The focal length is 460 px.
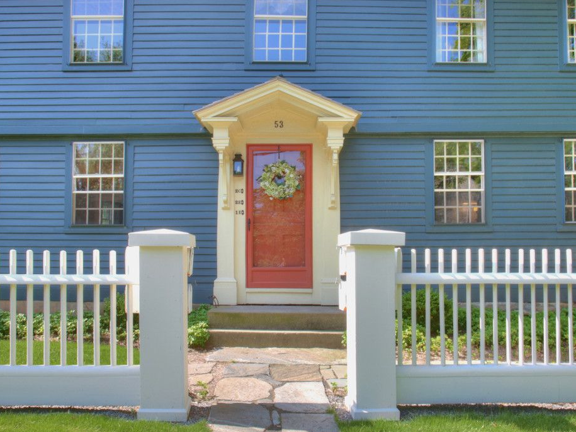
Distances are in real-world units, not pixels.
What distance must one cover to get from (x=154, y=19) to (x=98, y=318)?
17.7 feet

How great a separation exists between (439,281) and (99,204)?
542 centimetres

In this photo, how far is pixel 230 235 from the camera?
6778 mm

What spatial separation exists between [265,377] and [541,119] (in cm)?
570

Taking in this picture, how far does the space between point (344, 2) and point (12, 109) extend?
17.5 feet

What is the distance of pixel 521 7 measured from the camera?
284 inches

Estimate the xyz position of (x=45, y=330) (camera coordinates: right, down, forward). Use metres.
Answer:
(-1.67, 0.79, 3.16)

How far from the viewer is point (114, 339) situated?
3.28 m

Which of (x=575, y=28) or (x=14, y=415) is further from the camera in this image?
(x=575, y=28)

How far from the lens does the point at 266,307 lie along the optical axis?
248 inches

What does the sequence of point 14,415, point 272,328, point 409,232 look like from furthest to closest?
point 409,232 > point 272,328 > point 14,415

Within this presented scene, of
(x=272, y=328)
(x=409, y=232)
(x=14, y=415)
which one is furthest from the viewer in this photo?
(x=409, y=232)

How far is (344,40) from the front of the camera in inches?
279

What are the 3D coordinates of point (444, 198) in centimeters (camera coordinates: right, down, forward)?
(236, -26, 705)

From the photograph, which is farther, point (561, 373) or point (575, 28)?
point (575, 28)

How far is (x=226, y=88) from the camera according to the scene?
7.03 m

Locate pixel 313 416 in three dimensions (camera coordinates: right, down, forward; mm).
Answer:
(185, 1445, 3334)

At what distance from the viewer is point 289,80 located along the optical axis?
22.9 feet

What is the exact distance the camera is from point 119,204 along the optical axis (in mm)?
6997

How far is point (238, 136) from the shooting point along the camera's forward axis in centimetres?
682

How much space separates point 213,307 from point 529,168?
5130 millimetres

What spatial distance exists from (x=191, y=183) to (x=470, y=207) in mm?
4241
